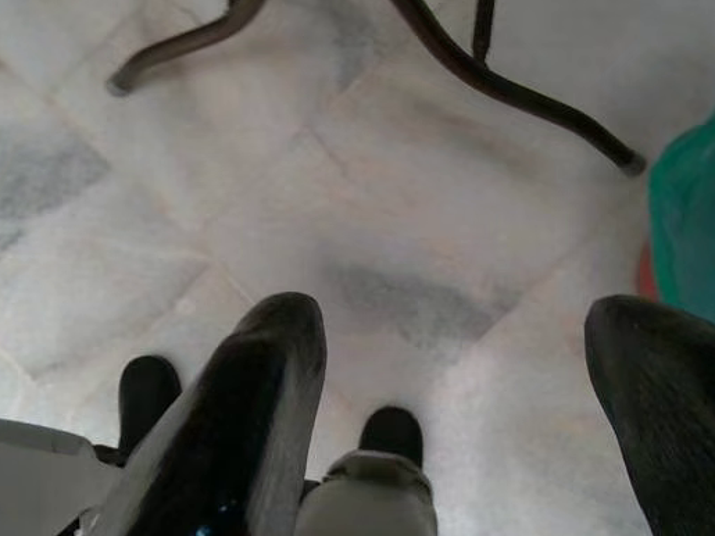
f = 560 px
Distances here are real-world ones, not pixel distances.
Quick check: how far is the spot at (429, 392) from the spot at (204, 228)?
~12.7 inches
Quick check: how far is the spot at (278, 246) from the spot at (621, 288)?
~15.4 inches
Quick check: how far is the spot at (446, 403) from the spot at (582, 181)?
~11.6 inches
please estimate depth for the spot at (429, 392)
~24.3 inches
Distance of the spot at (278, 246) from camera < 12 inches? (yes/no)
no
